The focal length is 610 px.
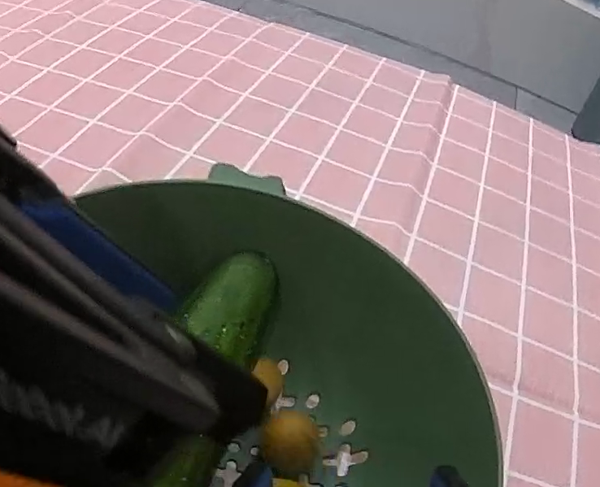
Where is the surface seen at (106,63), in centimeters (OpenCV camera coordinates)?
(-15.8, -15.1, 46.8)

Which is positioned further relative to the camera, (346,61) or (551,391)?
(346,61)

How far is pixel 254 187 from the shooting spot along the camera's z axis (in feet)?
0.813

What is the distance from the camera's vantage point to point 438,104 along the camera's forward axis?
523 millimetres

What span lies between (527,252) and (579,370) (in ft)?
0.326

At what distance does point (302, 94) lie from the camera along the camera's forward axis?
1.591 ft

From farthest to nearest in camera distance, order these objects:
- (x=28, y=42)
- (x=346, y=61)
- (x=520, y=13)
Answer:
(x=520, y=13) > (x=346, y=61) > (x=28, y=42)

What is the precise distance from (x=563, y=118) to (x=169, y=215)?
1.615 meters

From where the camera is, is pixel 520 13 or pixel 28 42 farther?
pixel 520 13

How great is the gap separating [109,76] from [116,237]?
0.260 meters

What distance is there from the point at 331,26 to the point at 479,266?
1434 mm

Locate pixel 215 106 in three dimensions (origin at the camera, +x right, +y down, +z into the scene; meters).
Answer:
(-0.064, -0.103, 0.445)

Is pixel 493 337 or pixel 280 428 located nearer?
pixel 280 428

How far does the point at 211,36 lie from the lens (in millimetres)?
533

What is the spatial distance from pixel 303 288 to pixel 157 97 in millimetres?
251

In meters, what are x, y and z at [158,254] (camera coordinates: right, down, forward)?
(-0.059, 0.003, 0.252)

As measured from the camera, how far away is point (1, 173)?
5.18 inches

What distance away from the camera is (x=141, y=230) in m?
0.244

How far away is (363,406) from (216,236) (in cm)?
9.5

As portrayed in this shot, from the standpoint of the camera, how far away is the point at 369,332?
0.245 metres

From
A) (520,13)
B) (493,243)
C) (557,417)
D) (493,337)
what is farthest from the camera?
(520,13)

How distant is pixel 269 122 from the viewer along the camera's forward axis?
0.444 meters

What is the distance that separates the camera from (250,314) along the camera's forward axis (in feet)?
0.765
